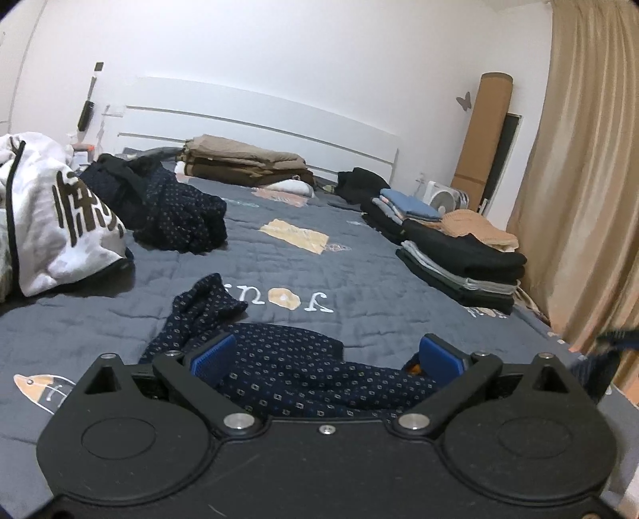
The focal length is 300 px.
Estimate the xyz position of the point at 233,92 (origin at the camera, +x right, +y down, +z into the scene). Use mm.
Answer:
(-535, -974, 1437)

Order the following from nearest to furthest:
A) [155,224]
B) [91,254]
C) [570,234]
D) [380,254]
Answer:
[91,254], [155,224], [380,254], [570,234]

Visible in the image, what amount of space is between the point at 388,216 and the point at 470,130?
1285mm

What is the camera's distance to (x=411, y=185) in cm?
201.0

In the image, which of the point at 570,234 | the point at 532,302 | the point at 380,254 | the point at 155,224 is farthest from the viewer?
the point at 532,302

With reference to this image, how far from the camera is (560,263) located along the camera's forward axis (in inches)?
46.73

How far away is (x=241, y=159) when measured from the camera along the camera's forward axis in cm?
130.8

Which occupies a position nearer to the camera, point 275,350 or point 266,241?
point 275,350

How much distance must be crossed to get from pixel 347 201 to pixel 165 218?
4.098 ft

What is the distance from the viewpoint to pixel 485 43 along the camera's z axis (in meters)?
1.666

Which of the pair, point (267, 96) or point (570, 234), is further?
point (267, 96)

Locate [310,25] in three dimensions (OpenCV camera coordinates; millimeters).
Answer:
(-106, -1463, 1405)

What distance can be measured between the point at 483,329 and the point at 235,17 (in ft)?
6.501

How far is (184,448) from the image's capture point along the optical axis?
0.043 m

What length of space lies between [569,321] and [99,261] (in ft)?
5.640

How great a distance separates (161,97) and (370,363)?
1.747 m

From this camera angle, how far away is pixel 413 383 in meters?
0.340

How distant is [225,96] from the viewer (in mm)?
1433

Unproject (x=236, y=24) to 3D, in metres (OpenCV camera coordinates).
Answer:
(-0.548, -1.427, 1.292)

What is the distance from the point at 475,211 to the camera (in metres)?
1.827

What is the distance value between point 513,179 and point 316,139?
128.2 centimetres

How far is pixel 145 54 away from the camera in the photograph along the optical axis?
120.4 centimetres
